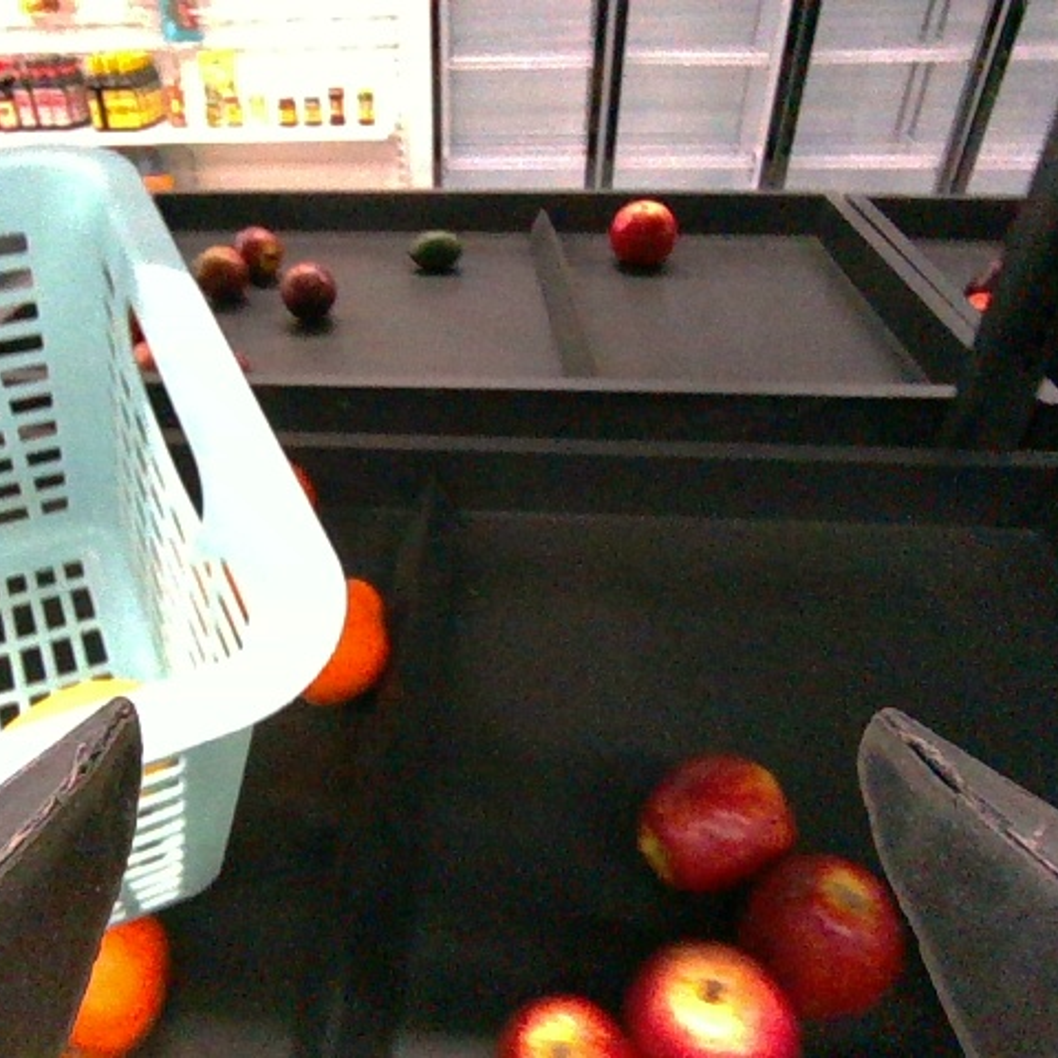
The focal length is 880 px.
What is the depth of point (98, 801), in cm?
8.6
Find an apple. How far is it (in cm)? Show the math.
Location: (715, 821)
Endpoints: (651, 863), (775, 779)
Size in the image = sqrt((775 - 651)^2 + (863 - 779)^2) = 150 px
Actual size ≈ 8.7 cm
Depth = focal length * actual size / size in the image = 880 * 8.7 / 150 = 51.0 cm
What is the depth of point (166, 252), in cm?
31.4
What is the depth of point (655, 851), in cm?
50.5
